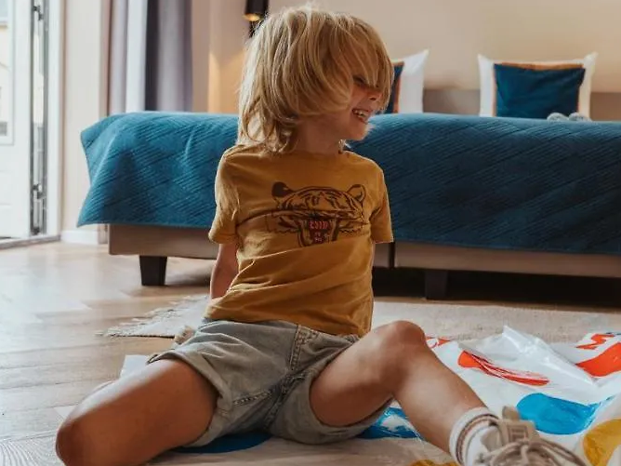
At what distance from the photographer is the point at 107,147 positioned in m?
2.77

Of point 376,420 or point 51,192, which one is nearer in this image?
point 376,420

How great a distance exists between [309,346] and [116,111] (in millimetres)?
3381

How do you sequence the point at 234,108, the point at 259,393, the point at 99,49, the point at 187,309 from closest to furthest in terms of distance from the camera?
the point at 259,393, the point at 187,309, the point at 99,49, the point at 234,108

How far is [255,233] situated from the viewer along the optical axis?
1.17 metres

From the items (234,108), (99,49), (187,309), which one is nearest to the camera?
(187,309)

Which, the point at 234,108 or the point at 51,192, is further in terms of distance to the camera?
the point at 234,108

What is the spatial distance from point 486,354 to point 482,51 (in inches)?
129

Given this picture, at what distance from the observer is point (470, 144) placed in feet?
8.20

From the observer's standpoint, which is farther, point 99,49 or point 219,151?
point 99,49

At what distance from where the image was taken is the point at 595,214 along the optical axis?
2415 millimetres

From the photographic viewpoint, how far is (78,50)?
428cm

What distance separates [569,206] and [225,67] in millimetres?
3010

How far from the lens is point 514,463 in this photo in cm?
75

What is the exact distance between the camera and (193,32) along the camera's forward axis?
476 centimetres

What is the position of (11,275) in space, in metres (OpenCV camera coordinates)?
(-1.02, 0.14, 3.01)

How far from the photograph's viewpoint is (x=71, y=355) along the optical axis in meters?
1.76

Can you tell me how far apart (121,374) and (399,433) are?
615 mm

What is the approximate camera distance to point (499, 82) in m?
4.06

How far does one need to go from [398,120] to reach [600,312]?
2.78ft

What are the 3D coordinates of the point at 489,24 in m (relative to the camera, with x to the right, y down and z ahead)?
(1.01, -1.18, 4.62)

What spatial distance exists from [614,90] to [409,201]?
2.52 metres

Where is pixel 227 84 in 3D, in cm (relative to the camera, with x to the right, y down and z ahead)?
(-48, -88, 498)
